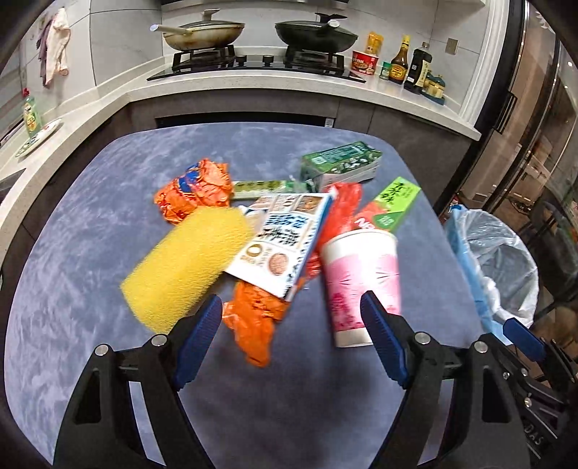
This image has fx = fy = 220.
Along the camera's viewing axis, the cup @ (x=361, y=274) is 0.153 meters out.
Along the camera's viewing axis, the spot at (x=264, y=345) is 0.149 meters out.
Along the camera's viewing axis, the spot at (x=143, y=102) is 0.498 meters out.
Along the camera's viewing axis, the spot at (x=155, y=178) is 0.291 meters out.
Along the camera's viewing axis, the spot at (x=218, y=223) is 0.176 meters out.
Along the camera's viewing axis, the spot at (x=155, y=149) is 0.345 meters out.
